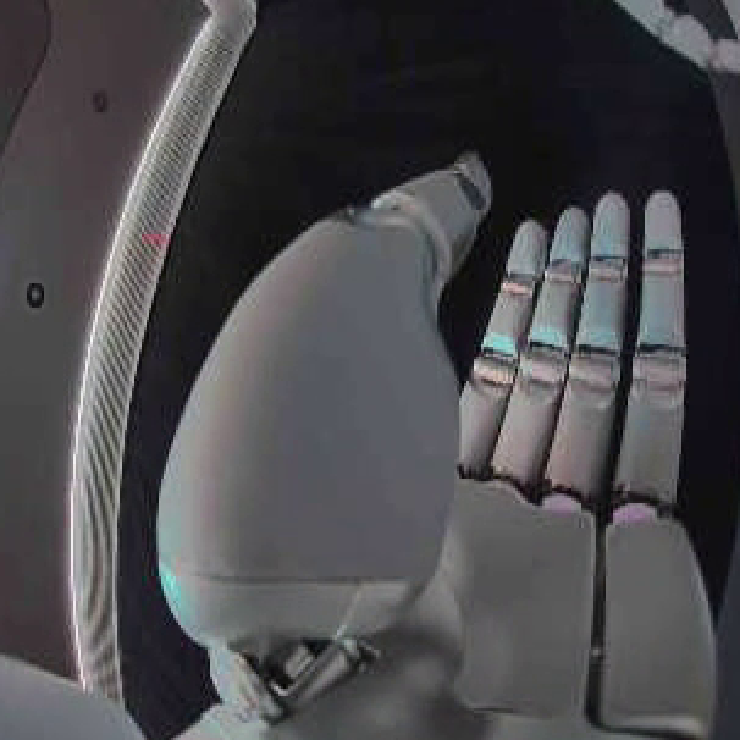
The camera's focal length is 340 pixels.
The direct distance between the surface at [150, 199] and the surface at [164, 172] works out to 107 millimetres.
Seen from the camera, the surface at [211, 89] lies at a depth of 1162 millimetres.
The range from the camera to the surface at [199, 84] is 1131 millimetres.
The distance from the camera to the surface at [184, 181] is 1187 millimetres.
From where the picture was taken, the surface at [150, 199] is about 1126 millimetres away.
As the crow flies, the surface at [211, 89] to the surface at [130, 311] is 826 millimetres.
